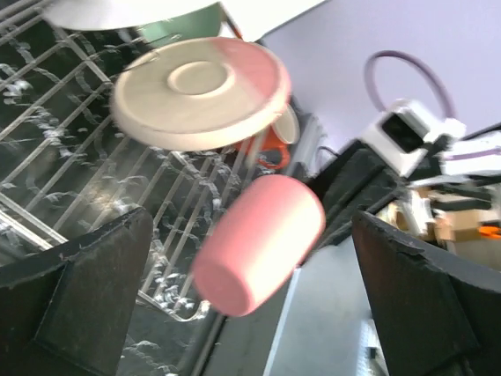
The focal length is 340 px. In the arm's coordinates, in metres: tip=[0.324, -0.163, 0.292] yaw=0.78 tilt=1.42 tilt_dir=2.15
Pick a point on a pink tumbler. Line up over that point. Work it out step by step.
Pink tumbler: pixel (266, 233)
Where the gripper would land: (5, 273)
Error right in the image ≈ 0.085 m
Error up in the image ≈ 0.020 m
Image right, in the arm's axes = (cos(yaw), sin(yaw)) = (cos(0.78), sin(0.78)) = (0.711, 0.703)
Image up, in the arm's axes = (-sin(yaw), cos(yaw)) = (-0.703, 0.711)
Move = error right × image right + error up × image up = 0.085 × (0.711, 0.703) + 0.020 × (-0.703, 0.711) = (0.046, 0.074) m
New position = tip + move = (0.324, -0.163) + (0.046, 0.074) = (0.370, -0.089) m
Length of the move = √(0.046² + 0.074²) = 0.087 m
Lined up already (within 0.02 m)? 0.087 ≥ 0.02, so no
